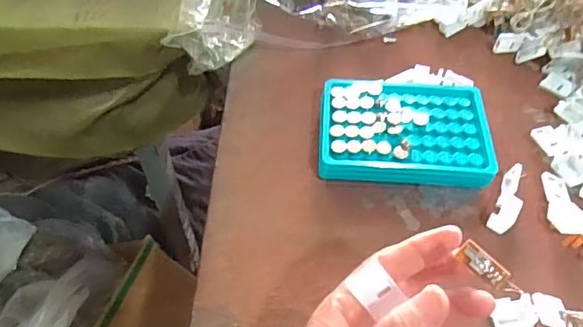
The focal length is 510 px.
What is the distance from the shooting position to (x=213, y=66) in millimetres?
495

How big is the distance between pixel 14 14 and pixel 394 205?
1.308 feet

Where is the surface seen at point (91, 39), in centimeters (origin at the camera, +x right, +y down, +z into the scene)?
(-18.2, -11.3, 46.5)

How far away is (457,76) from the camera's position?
0.472 metres

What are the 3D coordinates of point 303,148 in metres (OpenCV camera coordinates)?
(0.010, -0.012, 0.426)

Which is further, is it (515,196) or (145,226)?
(145,226)

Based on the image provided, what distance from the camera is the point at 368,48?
513 millimetres

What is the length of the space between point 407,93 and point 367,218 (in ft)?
0.400

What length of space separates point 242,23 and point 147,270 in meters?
0.317

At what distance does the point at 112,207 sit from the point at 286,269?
567 millimetres

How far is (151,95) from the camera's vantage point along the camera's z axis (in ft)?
1.827

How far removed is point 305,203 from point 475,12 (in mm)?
290

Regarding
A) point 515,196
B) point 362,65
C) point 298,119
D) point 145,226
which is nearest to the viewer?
point 515,196

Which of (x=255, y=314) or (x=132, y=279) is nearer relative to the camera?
(x=255, y=314)

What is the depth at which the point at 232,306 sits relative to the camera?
0.340m

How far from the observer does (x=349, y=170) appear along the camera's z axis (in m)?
0.393

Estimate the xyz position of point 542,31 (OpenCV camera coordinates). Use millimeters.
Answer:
(244, -128, 495)

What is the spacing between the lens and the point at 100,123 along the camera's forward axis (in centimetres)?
56.4

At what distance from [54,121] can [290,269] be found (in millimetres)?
348

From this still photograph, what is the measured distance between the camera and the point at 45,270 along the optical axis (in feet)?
2.208

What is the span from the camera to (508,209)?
37.3 cm

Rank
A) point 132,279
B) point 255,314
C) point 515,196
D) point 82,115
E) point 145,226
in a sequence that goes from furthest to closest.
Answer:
point 145,226 → point 132,279 → point 82,115 → point 515,196 → point 255,314

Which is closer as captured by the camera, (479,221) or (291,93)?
(479,221)
